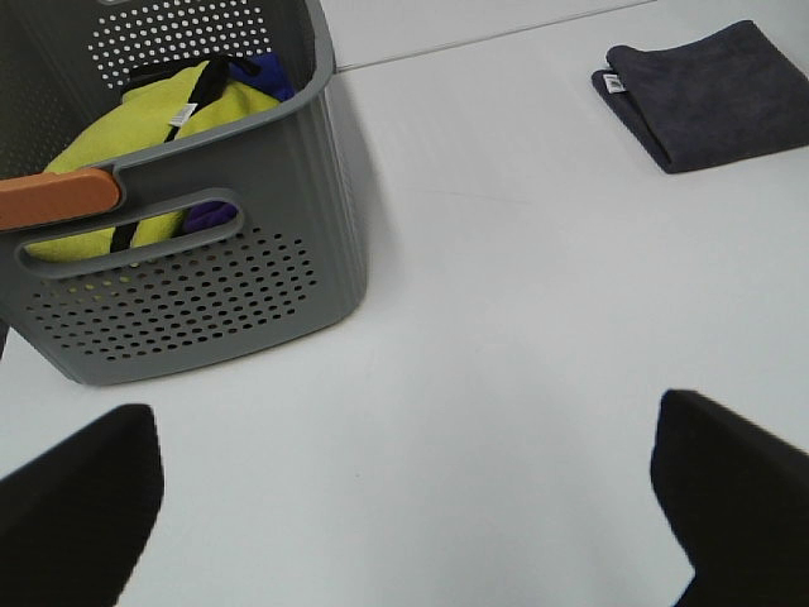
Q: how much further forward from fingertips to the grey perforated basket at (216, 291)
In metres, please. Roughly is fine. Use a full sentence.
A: Looking down the gripper's axis, the fingertips are behind the grey perforated basket at (216, 291) by 0.25 metres.
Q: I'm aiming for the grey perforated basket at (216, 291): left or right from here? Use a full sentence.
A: The grey perforated basket at (216, 291) lies to the gripper's left.
